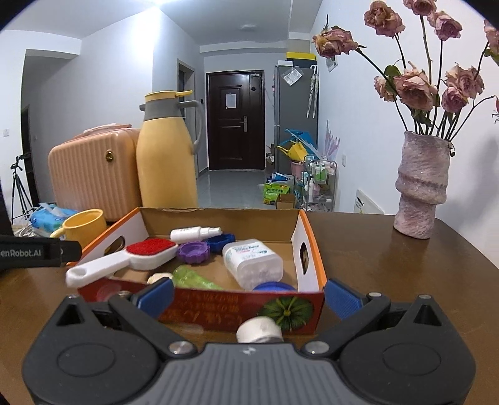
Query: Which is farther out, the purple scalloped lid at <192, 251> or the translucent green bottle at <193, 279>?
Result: purple scalloped lid
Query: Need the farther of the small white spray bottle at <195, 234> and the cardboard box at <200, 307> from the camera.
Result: small white spray bottle
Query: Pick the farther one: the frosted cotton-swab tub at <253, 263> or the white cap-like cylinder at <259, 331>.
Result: frosted cotton-swab tub
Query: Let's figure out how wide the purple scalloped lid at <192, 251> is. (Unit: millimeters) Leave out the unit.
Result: 56
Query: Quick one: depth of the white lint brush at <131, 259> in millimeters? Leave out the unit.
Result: 278
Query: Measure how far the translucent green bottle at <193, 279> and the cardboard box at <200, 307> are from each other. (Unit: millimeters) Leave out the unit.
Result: 64
